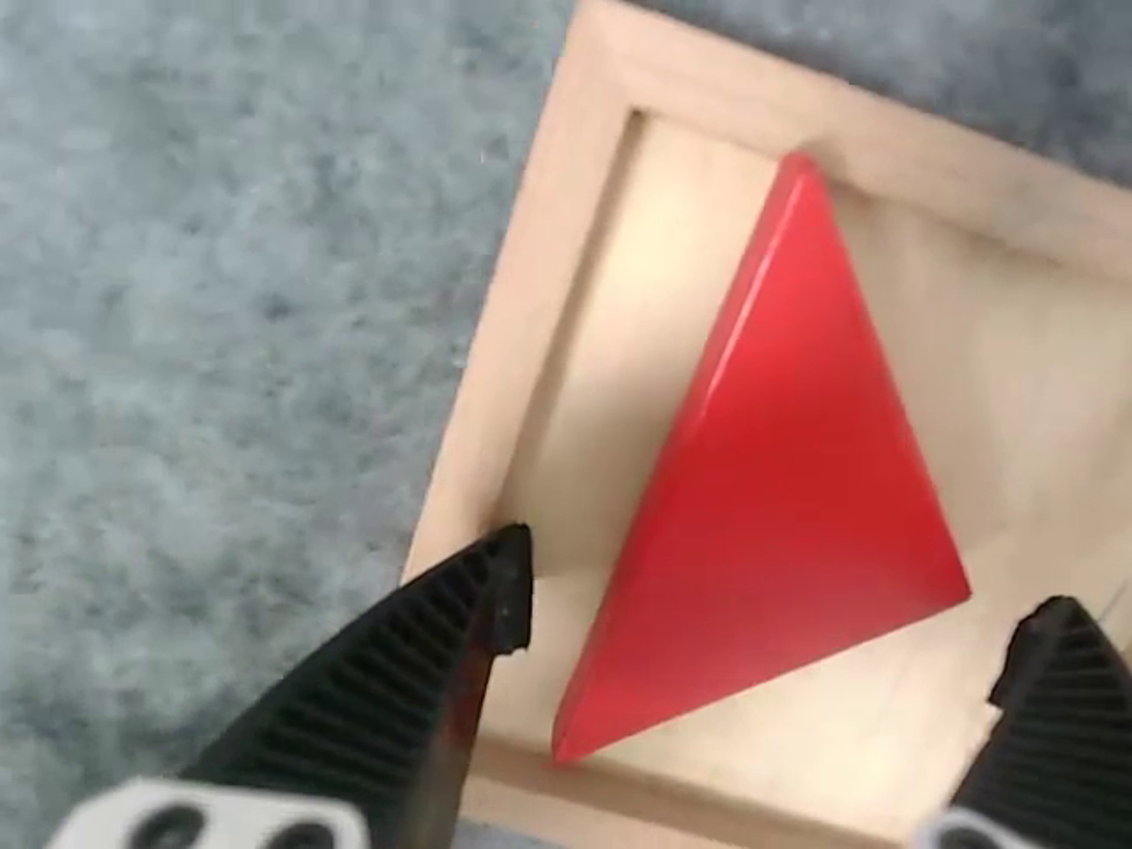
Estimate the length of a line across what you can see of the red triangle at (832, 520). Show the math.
Physical span ≈ 5.0 cm
Edges: (662, 449), (967, 577)
Span in the image = √((967 - 662)² + (577 - 449)²) = 331 px
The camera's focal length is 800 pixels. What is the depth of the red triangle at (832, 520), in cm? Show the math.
Distance from the camera = focal length × physical span / span in the image = 800 × 5.0 / 331 = 12.1 cm
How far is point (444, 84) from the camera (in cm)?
10.3
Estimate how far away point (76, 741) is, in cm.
14.1
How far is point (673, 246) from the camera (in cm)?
11.0
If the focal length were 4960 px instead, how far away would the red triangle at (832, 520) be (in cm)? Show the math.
Distance from the camera = focal length × physical span / span in the image = 4960 × 5.0 / 331 = 74.9 cm
